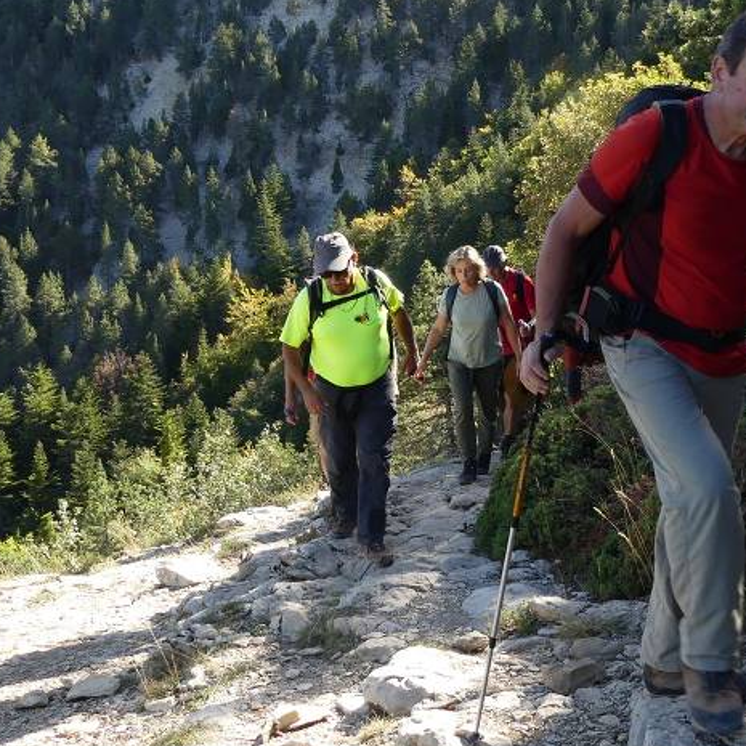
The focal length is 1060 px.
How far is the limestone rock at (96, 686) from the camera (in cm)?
585.5
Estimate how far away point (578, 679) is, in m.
4.148
